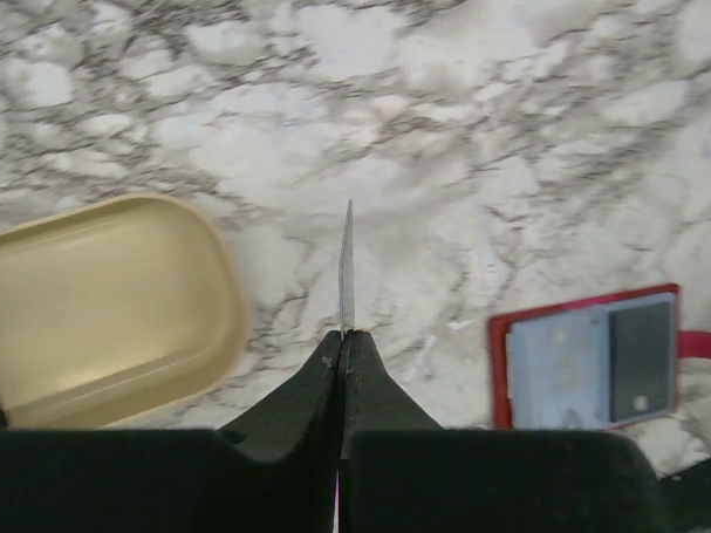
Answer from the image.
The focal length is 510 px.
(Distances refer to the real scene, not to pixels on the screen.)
What's the length of the vector from pixel <292, 168> to pixel <13, 285>? -> roughly 15.5 cm
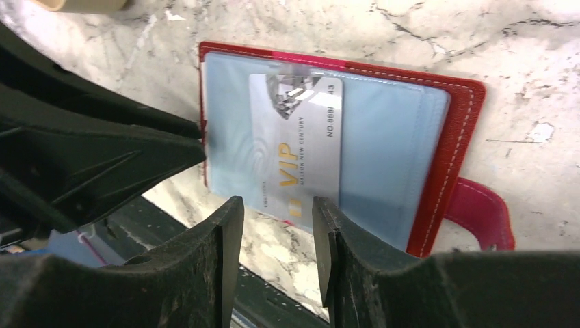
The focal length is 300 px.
What's the length of the vector from pixel <148, 18> to pixel <187, 313>? -> roughly 21.2 cm
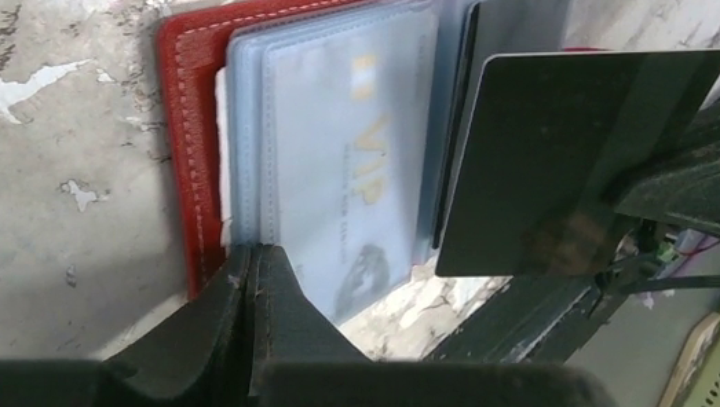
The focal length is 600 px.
What's the length of the vector from pixel <130, 245> to pixel <678, 389>? -> roughly 76.0 cm
